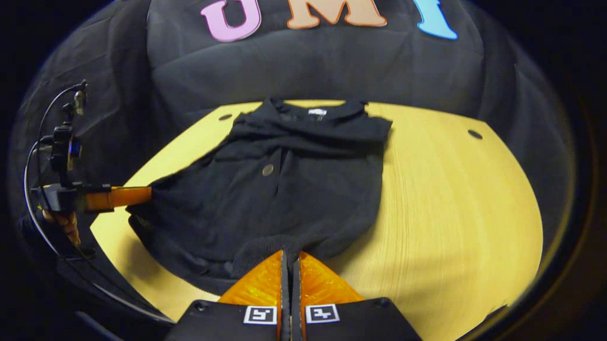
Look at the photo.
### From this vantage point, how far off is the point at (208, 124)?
About 0.625 m.

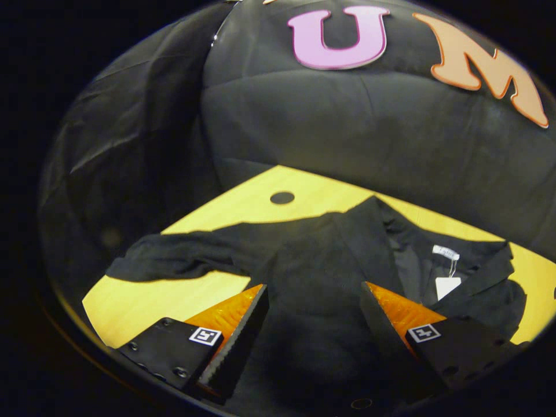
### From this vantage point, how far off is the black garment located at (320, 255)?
About 0.247 m.

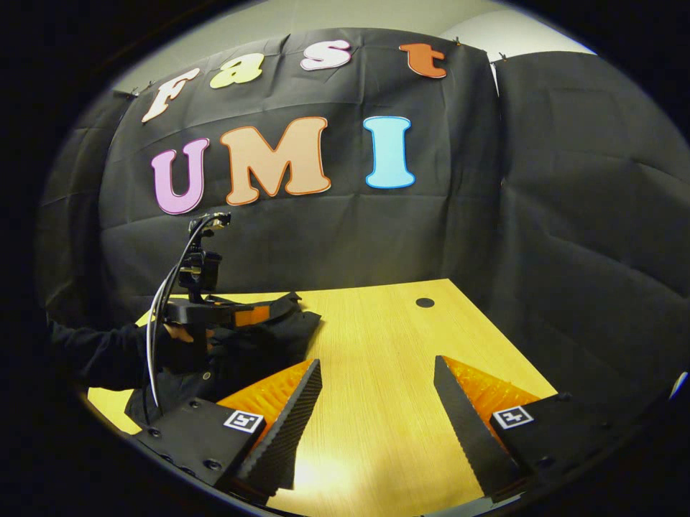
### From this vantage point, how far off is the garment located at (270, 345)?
About 0.466 m.

